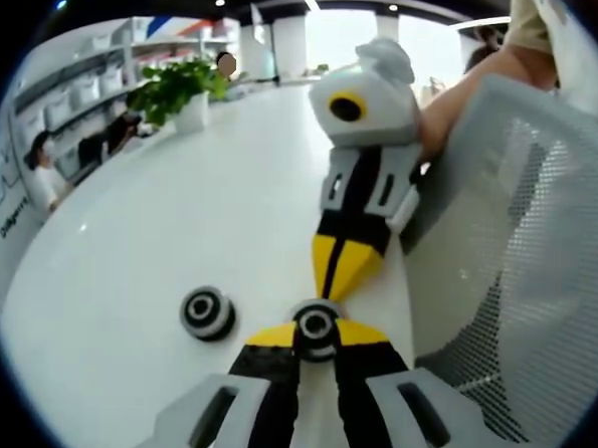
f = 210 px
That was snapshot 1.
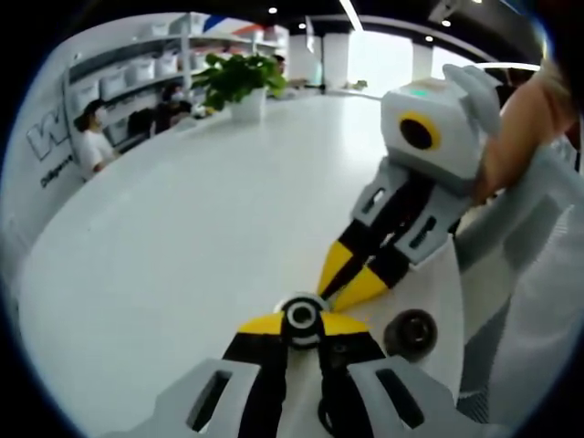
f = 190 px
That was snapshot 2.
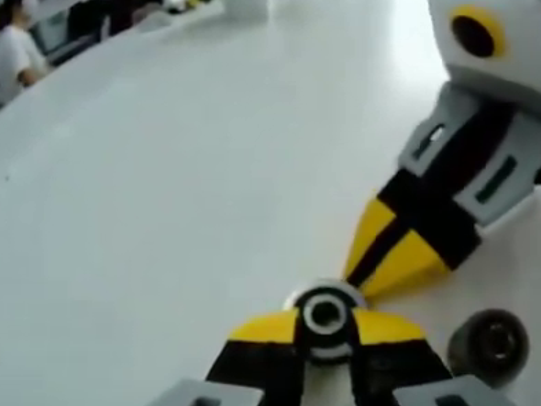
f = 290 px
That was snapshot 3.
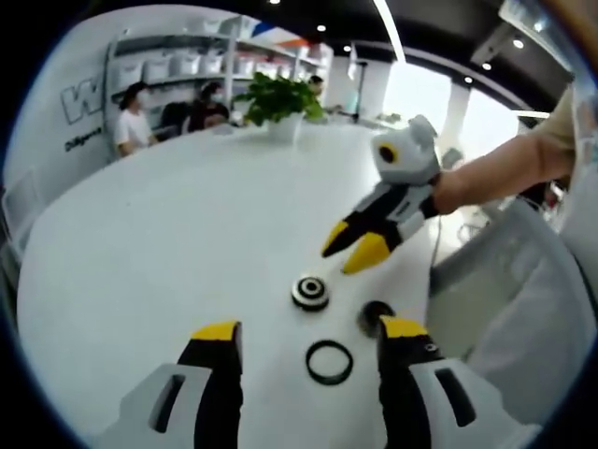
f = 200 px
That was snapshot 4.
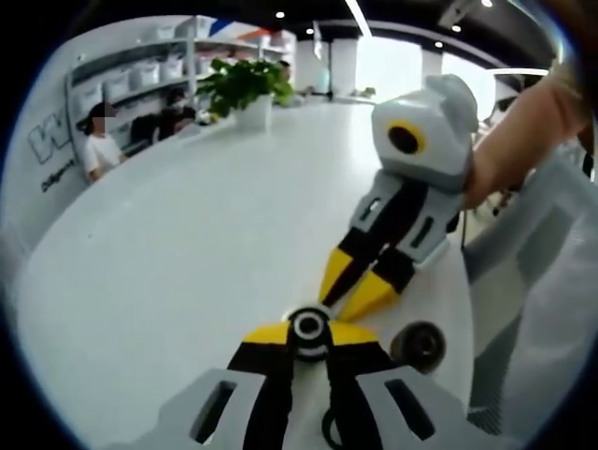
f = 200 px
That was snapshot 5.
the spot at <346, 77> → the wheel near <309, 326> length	5063mm
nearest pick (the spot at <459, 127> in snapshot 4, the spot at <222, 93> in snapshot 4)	the spot at <222, 93> in snapshot 4
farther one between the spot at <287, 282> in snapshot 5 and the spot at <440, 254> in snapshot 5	the spot at <287, 282> in snapshot 5
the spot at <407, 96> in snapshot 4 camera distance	3441mm
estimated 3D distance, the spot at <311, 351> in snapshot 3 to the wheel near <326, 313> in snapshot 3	21mm
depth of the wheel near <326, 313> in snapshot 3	128mm
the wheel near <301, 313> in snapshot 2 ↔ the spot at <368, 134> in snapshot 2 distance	528mm
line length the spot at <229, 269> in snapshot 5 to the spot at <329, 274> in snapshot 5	99mm
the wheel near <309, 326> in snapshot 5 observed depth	124mm
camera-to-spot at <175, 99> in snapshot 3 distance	339mm
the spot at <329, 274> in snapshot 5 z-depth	148mm
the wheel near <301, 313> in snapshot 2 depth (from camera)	125mm
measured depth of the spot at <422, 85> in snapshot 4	3140mm
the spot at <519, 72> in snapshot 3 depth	76mm
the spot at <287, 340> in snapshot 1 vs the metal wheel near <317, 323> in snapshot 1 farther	the metal wheel near <317, 323> in snapshot 1
